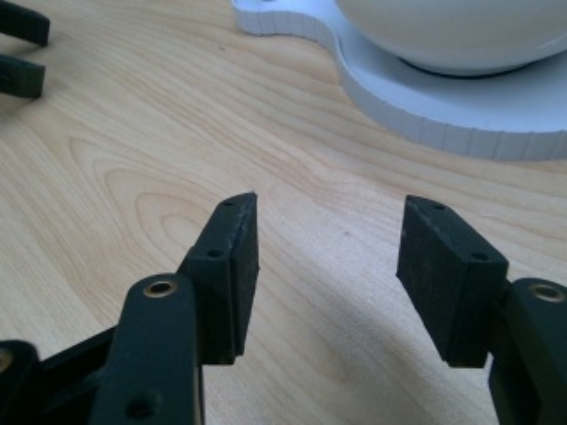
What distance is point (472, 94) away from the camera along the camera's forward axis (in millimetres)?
159

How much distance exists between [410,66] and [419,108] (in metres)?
0.032

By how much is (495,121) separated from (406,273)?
0.086 metres

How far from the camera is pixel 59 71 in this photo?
0.921ft

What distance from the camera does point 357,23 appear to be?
0.156 metres

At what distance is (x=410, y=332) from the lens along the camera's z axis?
121 mm

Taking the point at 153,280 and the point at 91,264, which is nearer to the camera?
the point at 153,280

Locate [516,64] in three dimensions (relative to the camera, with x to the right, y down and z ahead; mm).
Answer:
(91, -58, 146)

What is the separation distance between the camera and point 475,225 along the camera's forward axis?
0.451 feet

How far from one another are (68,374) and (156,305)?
0.062 ft

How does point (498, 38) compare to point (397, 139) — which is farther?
point (397, 139)

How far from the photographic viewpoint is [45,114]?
0.817ft

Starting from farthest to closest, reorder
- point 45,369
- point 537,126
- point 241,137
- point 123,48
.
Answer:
point 123,48, point 241,137, point 537,126, point 45,369

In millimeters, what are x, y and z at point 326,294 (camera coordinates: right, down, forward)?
(15, 29, 135)

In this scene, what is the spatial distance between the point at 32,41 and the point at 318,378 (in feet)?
1.099

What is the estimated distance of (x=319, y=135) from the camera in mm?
183

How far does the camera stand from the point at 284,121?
0.638ft
